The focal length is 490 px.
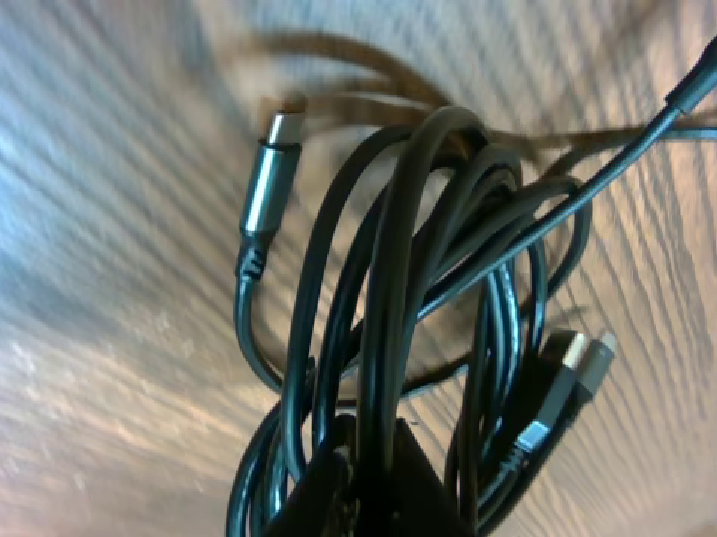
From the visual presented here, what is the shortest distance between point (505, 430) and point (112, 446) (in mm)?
129

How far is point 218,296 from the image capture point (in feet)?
0.440

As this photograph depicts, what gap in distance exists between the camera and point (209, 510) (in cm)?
20.4

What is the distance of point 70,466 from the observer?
15.9 centimetres

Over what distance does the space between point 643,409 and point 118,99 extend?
32.6cm

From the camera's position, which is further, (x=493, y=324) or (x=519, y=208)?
(x=493, y=324)

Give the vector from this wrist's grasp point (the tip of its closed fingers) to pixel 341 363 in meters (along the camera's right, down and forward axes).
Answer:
(-0.007, -0.012, 0.015)

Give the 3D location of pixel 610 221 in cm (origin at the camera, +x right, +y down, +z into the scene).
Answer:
(8.9, -1.7, 16.8)

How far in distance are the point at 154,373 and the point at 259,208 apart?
0.212 feet

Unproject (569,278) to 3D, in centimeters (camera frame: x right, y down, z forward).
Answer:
(8.1, 0.4, 18.2)

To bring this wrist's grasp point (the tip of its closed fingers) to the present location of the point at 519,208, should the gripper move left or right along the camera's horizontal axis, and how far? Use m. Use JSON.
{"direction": "right", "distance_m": 0.037}

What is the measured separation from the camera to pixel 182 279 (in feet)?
0.417

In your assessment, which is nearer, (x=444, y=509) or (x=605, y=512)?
(x=444, y=509)

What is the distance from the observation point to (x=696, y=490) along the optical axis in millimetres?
505

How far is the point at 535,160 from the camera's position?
0.138 m

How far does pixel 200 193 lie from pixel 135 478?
0.118 metres

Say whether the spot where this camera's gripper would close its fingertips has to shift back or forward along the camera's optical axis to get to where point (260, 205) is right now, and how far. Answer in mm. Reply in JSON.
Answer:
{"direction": "forward", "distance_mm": 21}

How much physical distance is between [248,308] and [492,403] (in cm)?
8.5

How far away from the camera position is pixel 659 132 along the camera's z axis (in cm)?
14.0

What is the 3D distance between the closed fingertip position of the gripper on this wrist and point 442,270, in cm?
4.2

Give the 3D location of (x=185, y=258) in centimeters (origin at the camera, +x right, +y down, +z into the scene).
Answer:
(-4.3, -0.2, 12.3)

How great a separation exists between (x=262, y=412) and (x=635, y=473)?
1.170 ft

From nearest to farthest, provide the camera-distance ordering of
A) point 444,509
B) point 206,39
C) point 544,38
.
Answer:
point 444,509 → point 206,39 → point 544,38

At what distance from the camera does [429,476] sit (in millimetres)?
68

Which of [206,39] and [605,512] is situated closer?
[206,39]

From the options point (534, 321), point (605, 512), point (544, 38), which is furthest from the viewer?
point (605, 512)

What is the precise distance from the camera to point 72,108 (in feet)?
0.309
